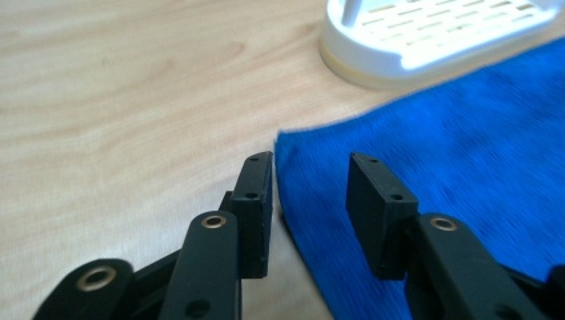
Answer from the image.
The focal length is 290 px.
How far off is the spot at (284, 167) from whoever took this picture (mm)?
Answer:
I'd say 130 mm.
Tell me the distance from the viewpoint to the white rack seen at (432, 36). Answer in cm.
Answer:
Maybe 16.8 cm.
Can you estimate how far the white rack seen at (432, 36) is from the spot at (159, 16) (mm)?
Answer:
My estimate is 170 mm.
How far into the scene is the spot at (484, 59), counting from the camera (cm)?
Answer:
Looks like 17.7 cm.
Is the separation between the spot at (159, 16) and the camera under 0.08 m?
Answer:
No
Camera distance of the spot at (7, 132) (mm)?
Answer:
Somewhere near 132 mm.
